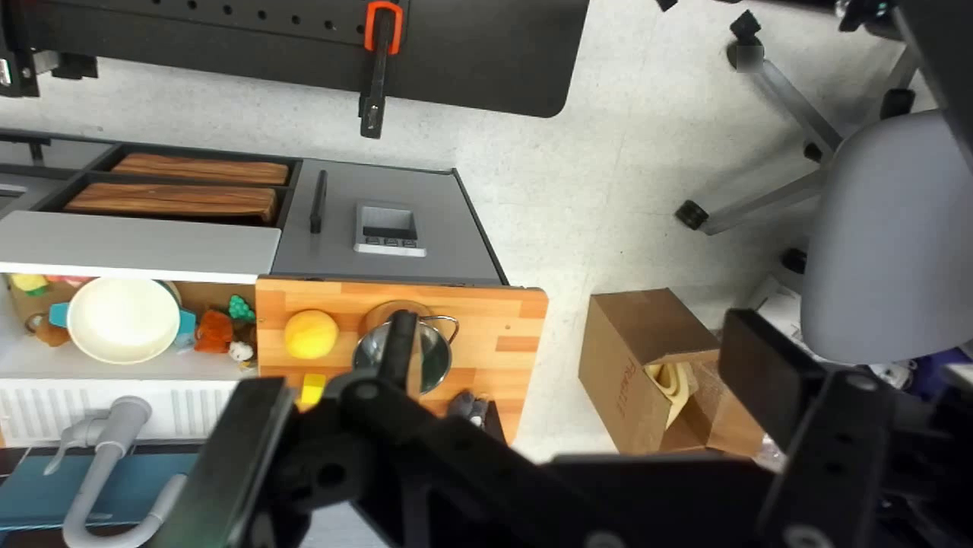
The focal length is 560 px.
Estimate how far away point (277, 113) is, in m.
1.14
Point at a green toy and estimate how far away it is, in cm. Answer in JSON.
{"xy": [241, 313], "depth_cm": 79.3}
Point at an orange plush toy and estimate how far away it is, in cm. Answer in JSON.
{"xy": [214, 332], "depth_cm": 77.5}
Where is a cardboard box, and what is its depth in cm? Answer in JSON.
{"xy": [643, 329], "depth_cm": 136.8}
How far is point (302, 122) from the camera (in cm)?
115.7
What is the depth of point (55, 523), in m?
0.61
